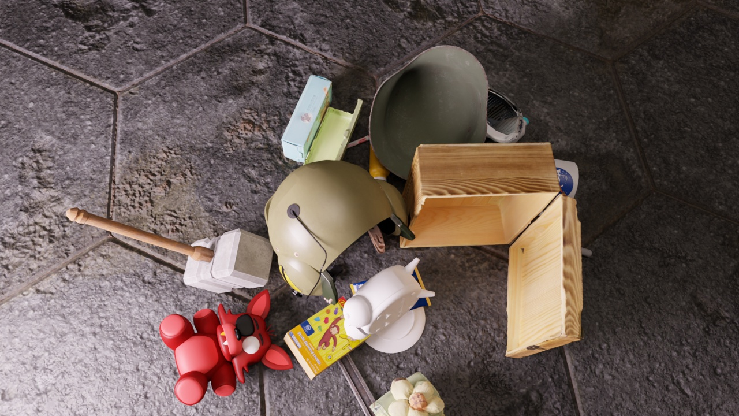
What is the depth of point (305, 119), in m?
1.099
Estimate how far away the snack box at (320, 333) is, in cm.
96.1
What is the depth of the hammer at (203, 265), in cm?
87.8
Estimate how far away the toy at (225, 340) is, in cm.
93.2
